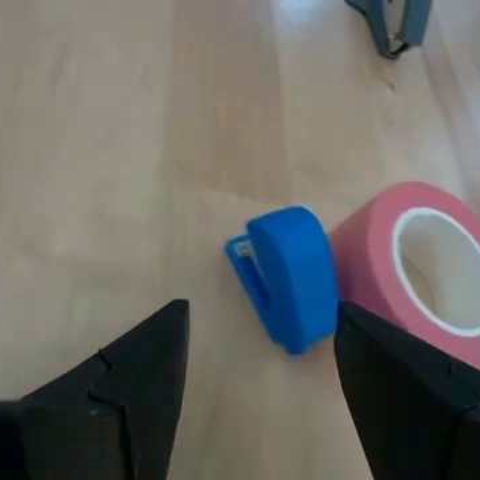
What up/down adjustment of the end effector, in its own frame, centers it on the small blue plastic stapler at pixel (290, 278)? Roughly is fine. 1 cm up
